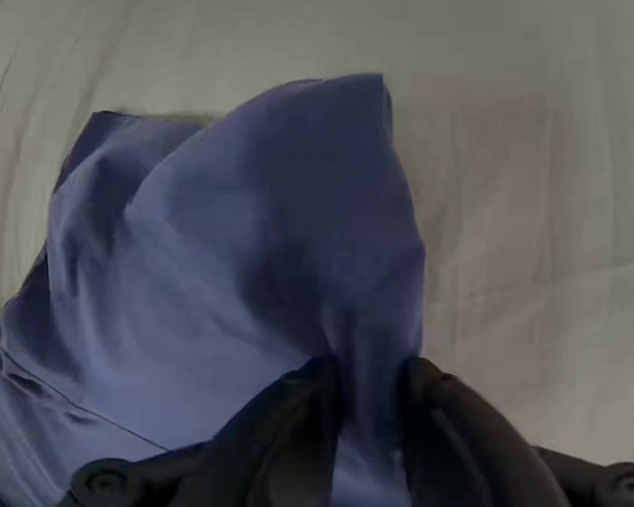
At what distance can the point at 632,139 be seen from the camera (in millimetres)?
101

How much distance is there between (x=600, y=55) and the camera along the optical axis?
10.1 centimetres

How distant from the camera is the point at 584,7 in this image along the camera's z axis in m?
0.101

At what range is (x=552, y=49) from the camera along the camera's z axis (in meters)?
0.110

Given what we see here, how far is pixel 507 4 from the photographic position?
0.115 m

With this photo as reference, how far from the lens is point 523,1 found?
0.367ft

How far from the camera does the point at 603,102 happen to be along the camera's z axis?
0.104 metres

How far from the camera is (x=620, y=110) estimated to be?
10.1cm
